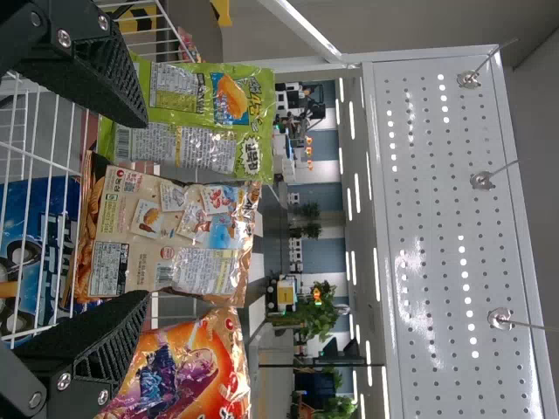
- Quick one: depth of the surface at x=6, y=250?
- 40 centimeters.
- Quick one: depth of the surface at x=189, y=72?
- 43 centimeters.
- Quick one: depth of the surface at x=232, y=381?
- 42 centimeters.
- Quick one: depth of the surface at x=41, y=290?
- 40 centimeters.
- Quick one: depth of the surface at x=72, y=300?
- 39 centimeters.
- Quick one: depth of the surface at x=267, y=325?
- 660 centimeters.
